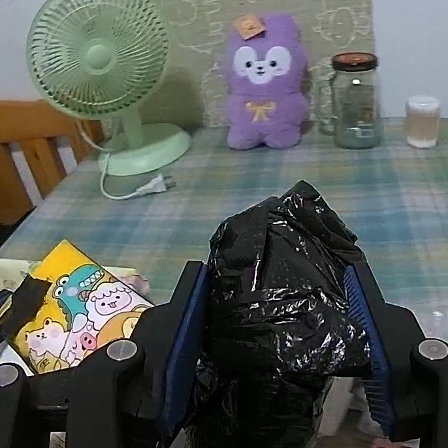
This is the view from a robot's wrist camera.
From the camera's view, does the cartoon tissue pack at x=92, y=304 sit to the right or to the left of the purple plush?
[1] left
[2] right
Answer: 1
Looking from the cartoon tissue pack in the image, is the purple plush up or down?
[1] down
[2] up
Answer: 2
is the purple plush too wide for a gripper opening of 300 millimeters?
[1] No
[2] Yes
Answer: 1
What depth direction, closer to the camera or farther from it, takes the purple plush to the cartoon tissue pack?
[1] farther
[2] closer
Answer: 2
